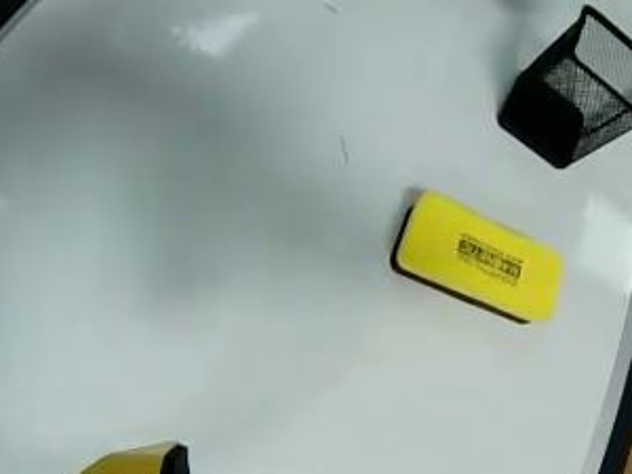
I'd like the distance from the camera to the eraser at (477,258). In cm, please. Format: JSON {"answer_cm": 25.4}
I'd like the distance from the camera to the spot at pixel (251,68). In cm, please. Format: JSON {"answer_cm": 29.7}
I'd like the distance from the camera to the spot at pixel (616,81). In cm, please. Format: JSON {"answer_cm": 26.9}
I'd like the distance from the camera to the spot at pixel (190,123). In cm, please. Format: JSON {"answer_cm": 27.9}
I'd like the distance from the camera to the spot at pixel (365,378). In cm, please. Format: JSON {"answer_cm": 25.1}
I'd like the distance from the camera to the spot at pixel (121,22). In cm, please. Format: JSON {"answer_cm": 29.3}
